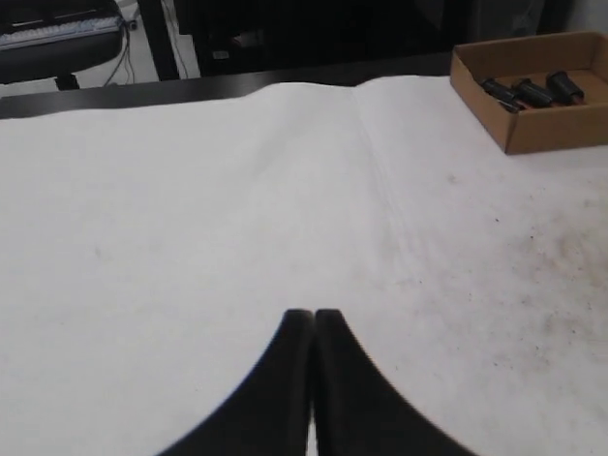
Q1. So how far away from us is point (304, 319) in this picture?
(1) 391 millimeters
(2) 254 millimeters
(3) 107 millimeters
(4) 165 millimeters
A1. 3

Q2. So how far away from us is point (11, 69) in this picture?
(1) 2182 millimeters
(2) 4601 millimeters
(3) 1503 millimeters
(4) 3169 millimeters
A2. 3

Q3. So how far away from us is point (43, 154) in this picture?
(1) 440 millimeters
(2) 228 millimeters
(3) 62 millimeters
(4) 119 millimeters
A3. 1

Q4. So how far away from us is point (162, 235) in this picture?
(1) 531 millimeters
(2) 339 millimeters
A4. 2

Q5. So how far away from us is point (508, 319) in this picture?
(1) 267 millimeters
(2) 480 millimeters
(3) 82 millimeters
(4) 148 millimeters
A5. 1

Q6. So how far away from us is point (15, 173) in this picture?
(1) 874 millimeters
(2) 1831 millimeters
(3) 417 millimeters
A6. 3

